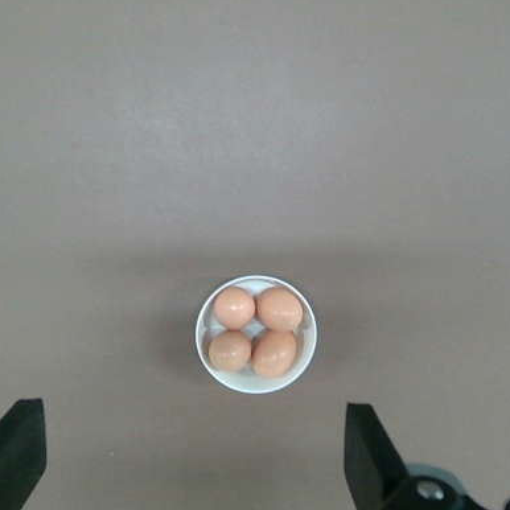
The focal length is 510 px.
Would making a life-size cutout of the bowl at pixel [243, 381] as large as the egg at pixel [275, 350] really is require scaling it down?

yes

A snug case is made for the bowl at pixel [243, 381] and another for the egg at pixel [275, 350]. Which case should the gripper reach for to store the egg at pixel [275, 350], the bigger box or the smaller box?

the smaller box

